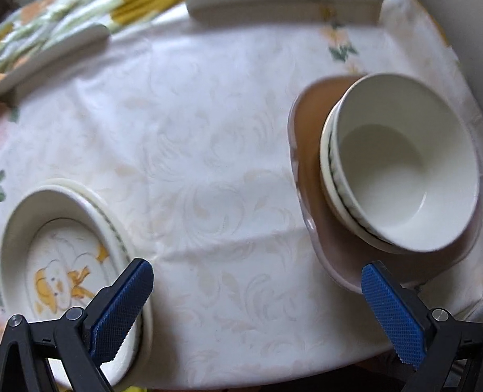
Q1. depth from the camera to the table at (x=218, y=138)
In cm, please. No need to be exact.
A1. 23 cm, roughly.

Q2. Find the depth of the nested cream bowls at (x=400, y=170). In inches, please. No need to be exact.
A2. Its depth is about 7 in.

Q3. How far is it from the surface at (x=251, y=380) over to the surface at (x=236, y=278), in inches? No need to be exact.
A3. Close to 4 in.

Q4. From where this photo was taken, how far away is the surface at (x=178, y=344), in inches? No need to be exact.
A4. That's 7 in.

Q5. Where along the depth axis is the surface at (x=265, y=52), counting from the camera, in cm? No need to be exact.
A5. I'd say 24 cm.

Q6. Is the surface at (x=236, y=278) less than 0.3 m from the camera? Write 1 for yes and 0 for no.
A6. 1

